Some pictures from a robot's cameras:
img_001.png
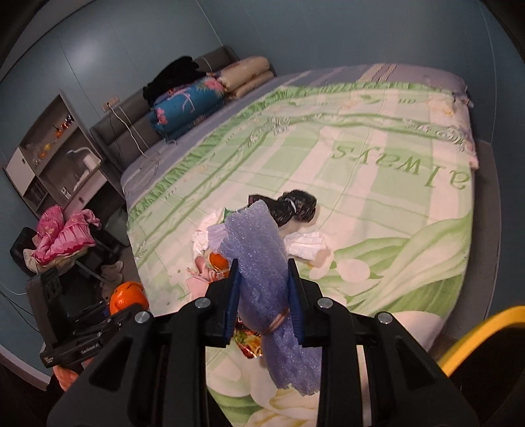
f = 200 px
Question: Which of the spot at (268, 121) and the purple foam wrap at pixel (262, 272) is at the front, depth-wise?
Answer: purple foam wrap at pixel (262, 272)

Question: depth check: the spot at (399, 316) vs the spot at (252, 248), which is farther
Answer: spot at (399, 316)

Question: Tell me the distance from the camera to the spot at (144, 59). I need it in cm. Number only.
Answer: 141.5

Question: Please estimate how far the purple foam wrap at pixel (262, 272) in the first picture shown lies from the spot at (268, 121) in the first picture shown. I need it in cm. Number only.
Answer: 80.6

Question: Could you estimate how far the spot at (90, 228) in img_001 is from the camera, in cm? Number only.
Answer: 124.1

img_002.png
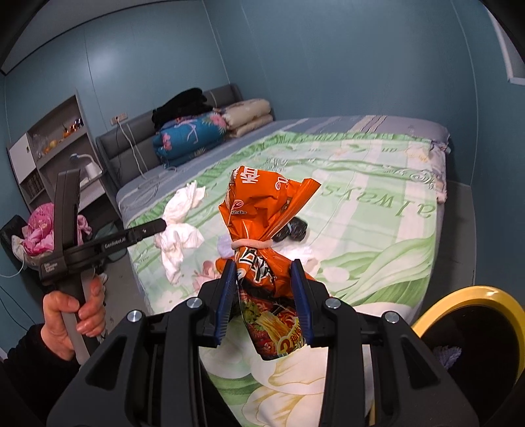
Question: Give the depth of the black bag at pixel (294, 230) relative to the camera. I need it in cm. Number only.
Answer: 44.9

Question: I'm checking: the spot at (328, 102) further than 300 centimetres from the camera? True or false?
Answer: False

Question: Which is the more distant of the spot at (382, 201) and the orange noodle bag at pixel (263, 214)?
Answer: spot at (382, 201)

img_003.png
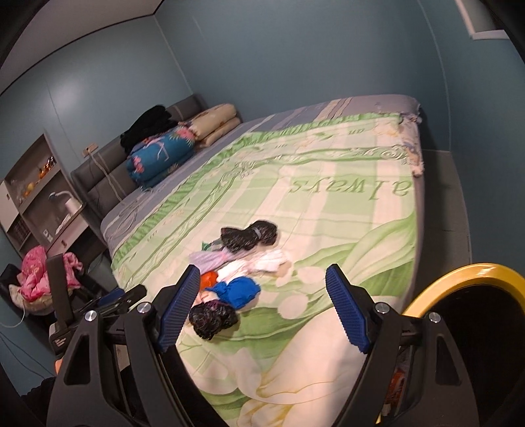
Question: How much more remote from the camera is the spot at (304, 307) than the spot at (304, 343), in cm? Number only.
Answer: 4.9

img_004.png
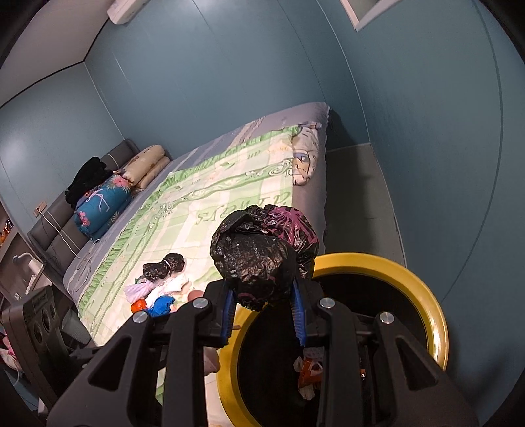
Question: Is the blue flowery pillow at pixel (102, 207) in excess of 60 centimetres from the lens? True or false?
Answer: True

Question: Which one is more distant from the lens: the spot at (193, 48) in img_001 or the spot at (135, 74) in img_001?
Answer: spot at (193, 48) in img_001

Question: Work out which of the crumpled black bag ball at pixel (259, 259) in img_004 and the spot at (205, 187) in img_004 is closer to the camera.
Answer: crumpled black bag ball at pixel (259, 259) in img_004

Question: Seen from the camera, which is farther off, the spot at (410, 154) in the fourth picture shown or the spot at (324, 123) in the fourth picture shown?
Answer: spot at (324, 123) in the fourth picture shown

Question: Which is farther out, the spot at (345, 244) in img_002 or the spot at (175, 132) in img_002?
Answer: spot at (175, 132) in img_002

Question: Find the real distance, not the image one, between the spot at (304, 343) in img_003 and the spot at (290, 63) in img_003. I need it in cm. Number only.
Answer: 190.4

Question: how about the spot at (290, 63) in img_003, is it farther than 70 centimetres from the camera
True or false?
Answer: True

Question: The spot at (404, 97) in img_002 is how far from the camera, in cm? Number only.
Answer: 108.1

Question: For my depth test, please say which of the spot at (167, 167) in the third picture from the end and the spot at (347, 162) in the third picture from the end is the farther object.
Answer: spot at (167, 167) in the third picture from the end

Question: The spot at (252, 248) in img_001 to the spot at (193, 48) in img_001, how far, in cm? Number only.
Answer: 266.0

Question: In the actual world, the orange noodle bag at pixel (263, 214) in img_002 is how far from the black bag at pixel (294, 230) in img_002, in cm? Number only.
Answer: 33.4

